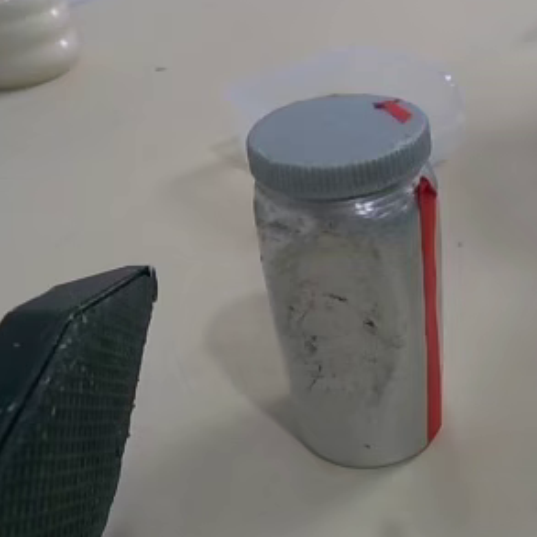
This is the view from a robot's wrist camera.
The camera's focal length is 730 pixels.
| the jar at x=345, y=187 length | 10.3 cm |
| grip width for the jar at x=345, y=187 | 4.4 cm |
